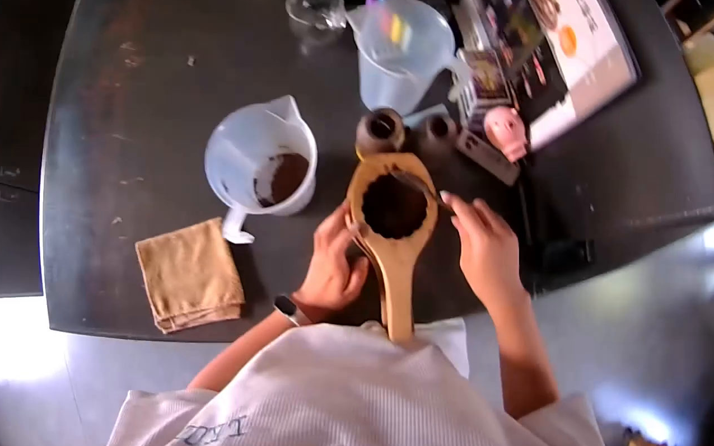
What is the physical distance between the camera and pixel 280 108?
0.35 meters

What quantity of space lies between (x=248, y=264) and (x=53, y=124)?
0.52 meters

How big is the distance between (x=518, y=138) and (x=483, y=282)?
0.689ft

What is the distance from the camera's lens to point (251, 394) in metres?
0.27

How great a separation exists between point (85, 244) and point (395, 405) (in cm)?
54.7

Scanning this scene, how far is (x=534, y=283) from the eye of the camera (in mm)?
489

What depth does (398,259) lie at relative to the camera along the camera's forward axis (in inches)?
15.18

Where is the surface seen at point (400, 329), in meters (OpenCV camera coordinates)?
(0.052, 0.122, 0.382)

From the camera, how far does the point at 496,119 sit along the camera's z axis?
1.383 ft

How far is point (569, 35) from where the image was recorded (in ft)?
0.91

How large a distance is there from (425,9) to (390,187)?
0.23 metres

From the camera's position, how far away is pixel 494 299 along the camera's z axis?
0.35 m

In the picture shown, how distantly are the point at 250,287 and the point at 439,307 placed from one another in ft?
1.11

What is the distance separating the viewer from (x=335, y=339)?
1.223 ft

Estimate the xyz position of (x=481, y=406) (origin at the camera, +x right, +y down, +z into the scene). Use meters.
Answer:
(0.115, 0.166, 0.265)

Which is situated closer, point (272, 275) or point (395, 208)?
point (395, 208)

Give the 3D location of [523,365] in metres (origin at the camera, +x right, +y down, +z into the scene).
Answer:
(0.195, 0.167, 0.343)

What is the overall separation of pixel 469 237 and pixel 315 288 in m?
0.20

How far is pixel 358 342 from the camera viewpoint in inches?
14.68
